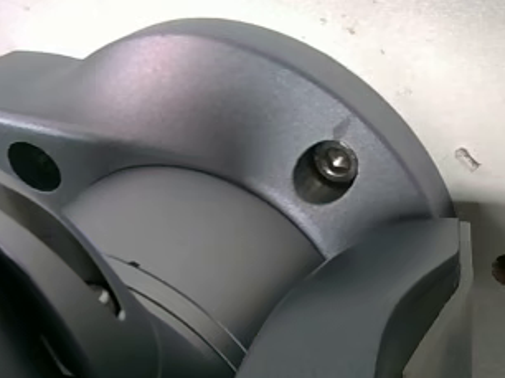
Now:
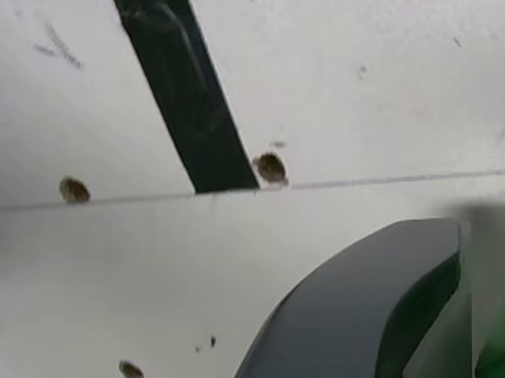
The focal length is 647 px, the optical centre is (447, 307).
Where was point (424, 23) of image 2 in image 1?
out of view
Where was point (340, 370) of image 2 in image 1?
on the gripper
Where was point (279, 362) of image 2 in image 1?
on the gripper
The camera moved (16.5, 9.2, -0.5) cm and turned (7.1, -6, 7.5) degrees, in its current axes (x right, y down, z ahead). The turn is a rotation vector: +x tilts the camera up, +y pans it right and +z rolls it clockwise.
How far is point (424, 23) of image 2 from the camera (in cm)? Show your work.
Match in image 1: out of view, so can't triangulate
Depth ≈ 12.8 cm
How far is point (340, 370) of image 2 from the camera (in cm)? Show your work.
Match in image 1: it moves with the camera, so can't triangulate
Depth ≈ 8.3 cm
